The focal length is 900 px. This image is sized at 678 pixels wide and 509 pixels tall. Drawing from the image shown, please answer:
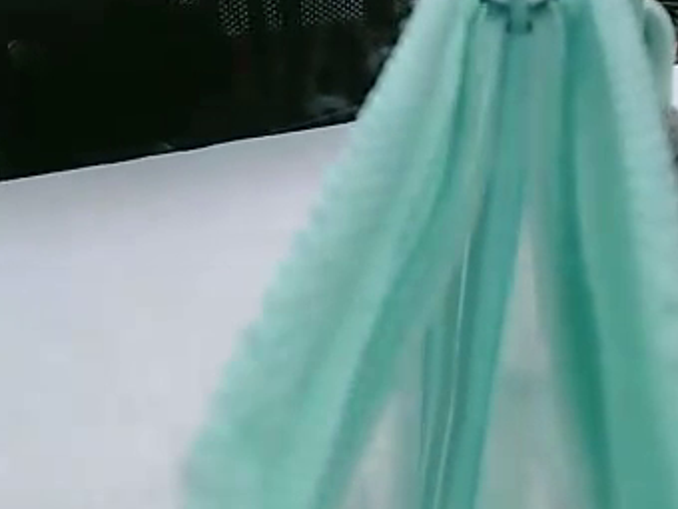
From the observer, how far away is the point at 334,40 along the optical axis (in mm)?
635

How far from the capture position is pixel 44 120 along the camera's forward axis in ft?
2.05

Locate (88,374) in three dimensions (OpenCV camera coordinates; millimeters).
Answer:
(-95, 46, 353)

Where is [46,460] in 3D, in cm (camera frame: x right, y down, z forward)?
(-10.1, 7.2, 31.9)

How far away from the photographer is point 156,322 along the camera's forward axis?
1.227 feet

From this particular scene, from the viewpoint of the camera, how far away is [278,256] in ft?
1.33

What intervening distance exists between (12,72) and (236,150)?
0.20 meters

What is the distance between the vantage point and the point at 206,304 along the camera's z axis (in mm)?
381

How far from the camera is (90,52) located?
0.60 meters

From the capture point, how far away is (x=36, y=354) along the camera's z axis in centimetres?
36.3

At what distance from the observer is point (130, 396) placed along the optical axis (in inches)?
13.44

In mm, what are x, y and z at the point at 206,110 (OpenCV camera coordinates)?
(-91, -98, 645)

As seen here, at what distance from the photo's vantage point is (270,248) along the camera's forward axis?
410 mm
